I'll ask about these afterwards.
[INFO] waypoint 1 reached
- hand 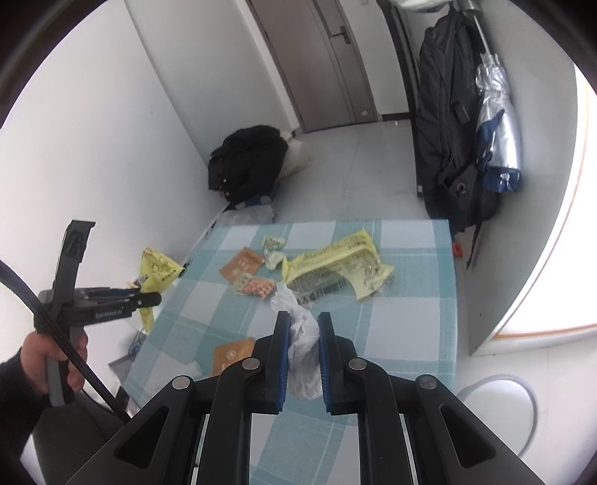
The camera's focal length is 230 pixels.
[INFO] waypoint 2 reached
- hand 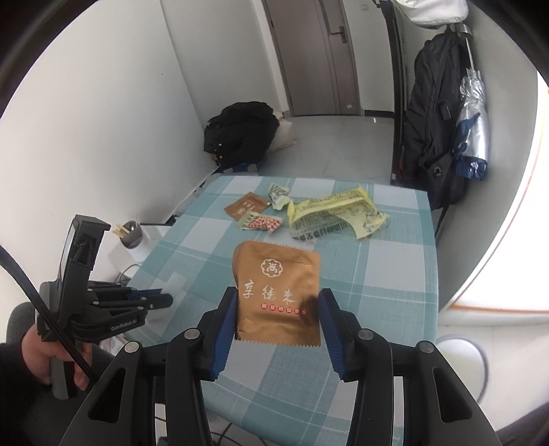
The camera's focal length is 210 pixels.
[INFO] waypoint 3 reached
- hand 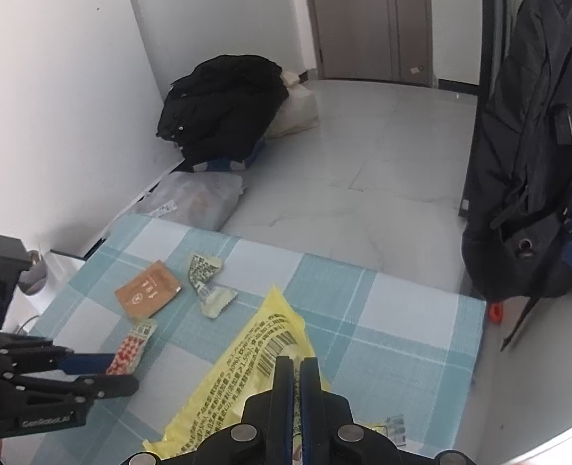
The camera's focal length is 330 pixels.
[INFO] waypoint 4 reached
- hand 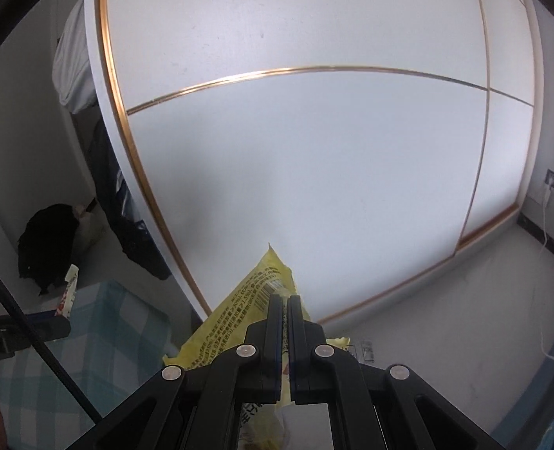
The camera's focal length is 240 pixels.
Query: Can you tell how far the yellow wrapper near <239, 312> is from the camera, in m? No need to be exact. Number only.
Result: 0.14
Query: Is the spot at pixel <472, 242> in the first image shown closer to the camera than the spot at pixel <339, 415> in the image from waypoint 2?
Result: No.
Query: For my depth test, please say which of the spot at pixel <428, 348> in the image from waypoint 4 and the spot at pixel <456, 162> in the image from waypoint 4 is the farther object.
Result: spot at pixel <428, 348> in the image from waypoint 4
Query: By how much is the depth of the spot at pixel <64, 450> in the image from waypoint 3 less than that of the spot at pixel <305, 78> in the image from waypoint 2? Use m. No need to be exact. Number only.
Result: 1.70
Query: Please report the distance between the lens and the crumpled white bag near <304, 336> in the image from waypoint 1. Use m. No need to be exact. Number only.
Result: 0.11
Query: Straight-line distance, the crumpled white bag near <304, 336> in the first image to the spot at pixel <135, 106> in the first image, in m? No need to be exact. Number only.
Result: 1.31
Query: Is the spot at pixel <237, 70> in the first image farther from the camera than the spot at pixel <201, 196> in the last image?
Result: Yes.
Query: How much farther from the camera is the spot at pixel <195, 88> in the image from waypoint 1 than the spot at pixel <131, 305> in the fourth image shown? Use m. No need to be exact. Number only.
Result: 0.64
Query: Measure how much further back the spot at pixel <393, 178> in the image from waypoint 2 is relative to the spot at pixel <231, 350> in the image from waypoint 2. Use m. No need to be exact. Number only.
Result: 0.75
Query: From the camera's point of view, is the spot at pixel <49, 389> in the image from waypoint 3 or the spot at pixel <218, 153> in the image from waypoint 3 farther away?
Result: spot at pixel <218, 153> in the image from waypoint 3
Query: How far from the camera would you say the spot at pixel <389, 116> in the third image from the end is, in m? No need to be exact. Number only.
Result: 1.84
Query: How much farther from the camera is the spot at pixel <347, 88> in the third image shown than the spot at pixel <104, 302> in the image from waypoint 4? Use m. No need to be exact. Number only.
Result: 1.73
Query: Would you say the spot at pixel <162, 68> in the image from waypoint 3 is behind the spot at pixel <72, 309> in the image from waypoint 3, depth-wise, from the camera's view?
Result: Yes.
